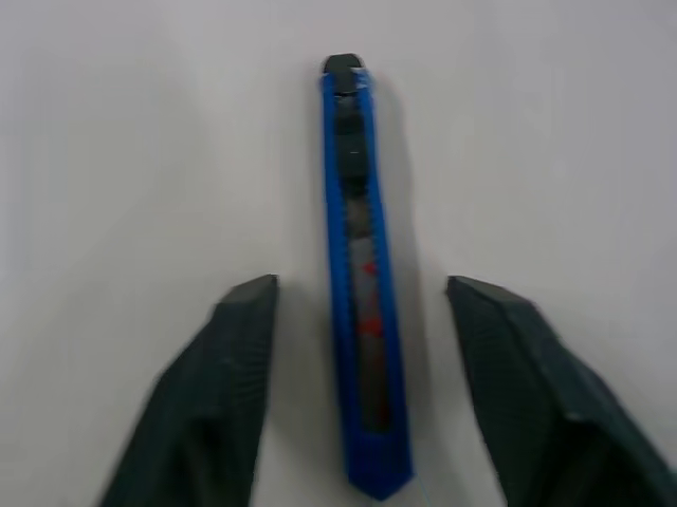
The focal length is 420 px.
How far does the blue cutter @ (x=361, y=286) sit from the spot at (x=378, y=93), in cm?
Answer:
They're about 5.6 cm apart.
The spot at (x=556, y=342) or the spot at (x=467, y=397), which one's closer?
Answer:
I'd say the spot at (x=556, y=342).
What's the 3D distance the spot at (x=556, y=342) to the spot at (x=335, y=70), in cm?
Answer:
approx 8.2 cm
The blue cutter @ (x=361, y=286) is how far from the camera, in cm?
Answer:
9.8 cm.
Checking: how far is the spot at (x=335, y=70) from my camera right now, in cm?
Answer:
About 10.7 cm from the camera.
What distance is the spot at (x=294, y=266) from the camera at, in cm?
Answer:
10.2 cm, roughly.
